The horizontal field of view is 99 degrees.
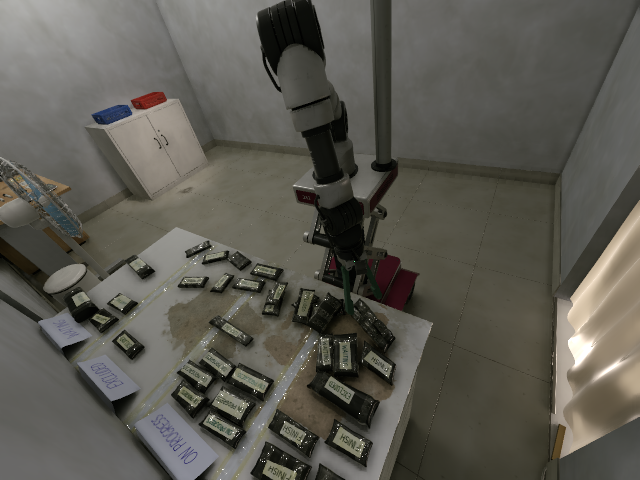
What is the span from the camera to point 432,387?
4.294 ft

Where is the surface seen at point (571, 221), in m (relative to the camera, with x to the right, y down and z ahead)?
(1.473, -0.108, 1.608)

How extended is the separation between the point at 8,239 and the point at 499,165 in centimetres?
371.0

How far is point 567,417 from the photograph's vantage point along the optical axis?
3.641ft

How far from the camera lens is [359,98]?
2.66 m

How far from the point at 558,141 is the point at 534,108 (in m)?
0.32

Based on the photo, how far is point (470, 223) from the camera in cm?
209.3

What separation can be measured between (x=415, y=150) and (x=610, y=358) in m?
2.16

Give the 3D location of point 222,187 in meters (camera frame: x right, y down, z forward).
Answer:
(-1.140, -0.614, 3.211)

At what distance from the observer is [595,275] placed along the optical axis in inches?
51.74

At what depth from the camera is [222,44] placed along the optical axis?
307.8 cm

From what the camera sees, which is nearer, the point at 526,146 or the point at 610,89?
the point at 610,89

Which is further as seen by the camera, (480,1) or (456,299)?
(480,1)

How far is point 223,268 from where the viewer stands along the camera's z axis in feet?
3.47

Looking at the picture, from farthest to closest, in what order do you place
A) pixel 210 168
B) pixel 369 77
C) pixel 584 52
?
1. pixel 210 168
2. pixel 369 77
3. pixel 584 52

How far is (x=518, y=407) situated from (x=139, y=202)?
3.85 meters

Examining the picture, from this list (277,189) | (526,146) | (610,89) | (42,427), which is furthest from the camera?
(277,189)

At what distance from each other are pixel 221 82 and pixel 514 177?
3419 mm

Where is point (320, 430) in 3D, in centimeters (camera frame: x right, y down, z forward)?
(0.1, 42.3, 61.0)

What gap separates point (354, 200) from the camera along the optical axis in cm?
58.4

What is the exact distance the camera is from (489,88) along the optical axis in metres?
2.09

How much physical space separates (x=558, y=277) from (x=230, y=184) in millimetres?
3053

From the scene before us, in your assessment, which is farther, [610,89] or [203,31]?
[203,31]
